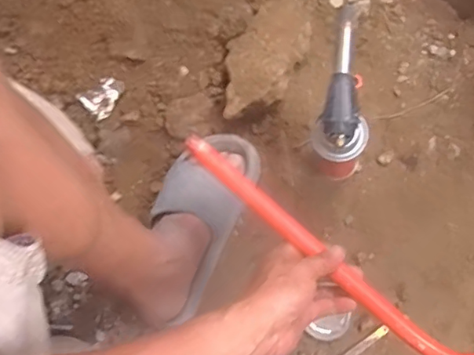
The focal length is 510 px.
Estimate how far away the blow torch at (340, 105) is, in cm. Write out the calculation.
Edge pixels: (360, 4), (321, 172)
True span ≈ 21.7 cm
Span in the image = √((360 − 321)² + (172 − 4)²) = 172 px
Depth = focal length × true span ÷ span in the image = 510 × 21.7 ÷ 172 = 64.3 cm
